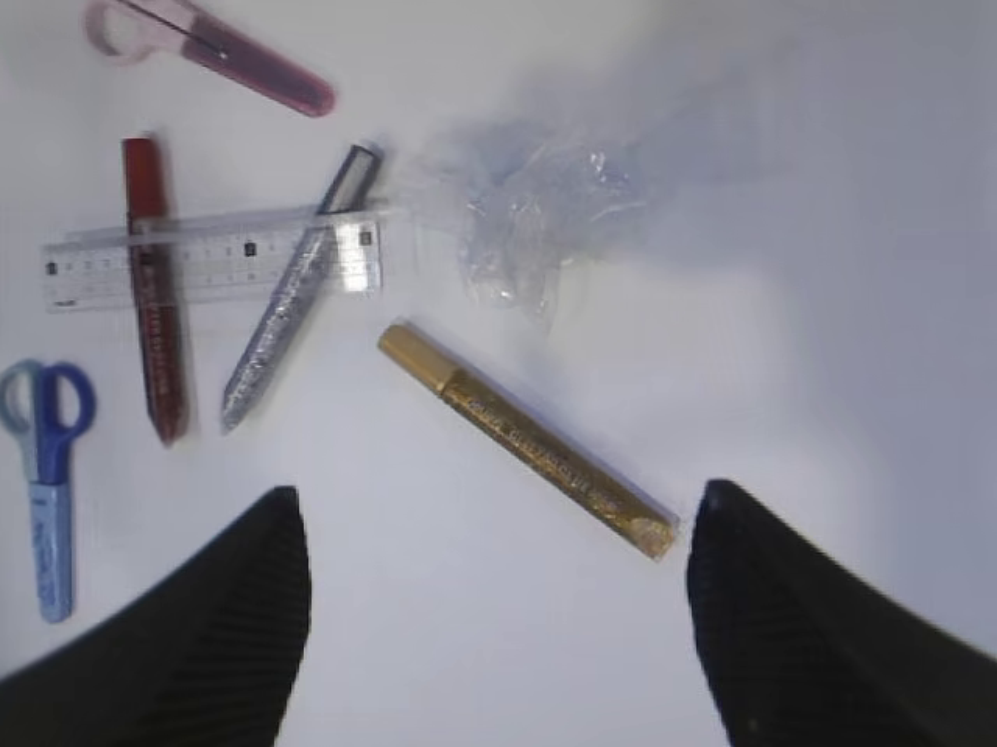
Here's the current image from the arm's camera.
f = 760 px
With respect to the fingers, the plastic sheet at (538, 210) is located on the right.
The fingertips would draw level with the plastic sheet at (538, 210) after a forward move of 174 millimeters.
